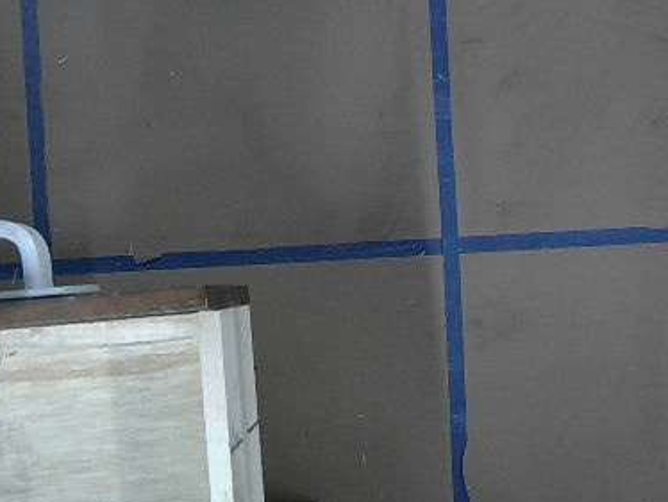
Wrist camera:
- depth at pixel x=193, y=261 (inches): 19
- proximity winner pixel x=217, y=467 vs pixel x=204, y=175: pixel x=217, y=467
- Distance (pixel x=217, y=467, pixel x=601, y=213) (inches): 11
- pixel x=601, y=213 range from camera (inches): 19
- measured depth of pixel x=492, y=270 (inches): 19
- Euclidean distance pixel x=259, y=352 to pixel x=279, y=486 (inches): 3
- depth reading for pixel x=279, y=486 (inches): 19
